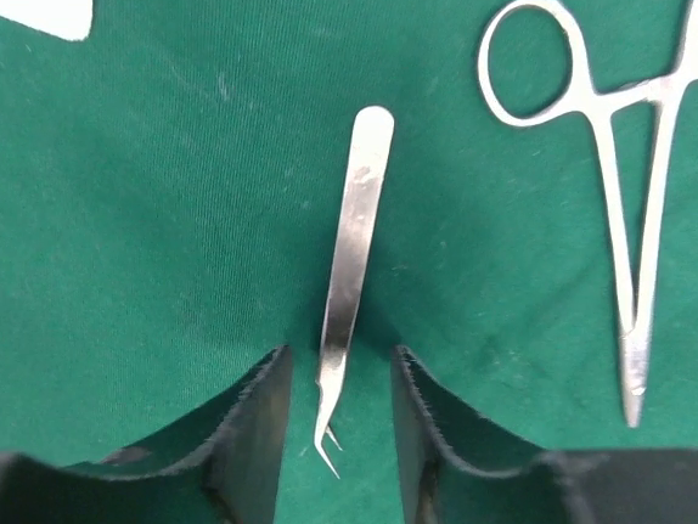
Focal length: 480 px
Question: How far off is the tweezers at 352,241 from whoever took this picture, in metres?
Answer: 0.13 m

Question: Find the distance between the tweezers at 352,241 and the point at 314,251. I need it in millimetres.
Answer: 11 mm

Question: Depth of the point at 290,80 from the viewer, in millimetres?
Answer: 117 mm

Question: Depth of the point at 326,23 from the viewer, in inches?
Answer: 4 in

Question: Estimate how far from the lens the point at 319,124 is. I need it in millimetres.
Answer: 121 mm

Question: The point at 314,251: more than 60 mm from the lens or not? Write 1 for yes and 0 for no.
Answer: 1

